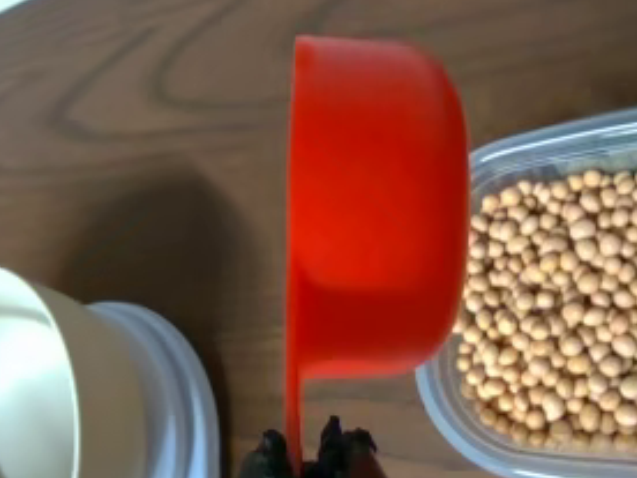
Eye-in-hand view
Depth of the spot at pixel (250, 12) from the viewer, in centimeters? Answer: 43.0 cm
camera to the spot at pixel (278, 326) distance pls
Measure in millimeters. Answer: 381 mm
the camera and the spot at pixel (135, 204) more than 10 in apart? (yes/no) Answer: Yes
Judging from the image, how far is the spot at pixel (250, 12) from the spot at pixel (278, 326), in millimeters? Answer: 183 mm
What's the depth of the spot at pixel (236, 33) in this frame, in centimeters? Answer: 43.2 cm
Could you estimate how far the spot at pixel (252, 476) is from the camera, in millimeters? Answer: 88 mm
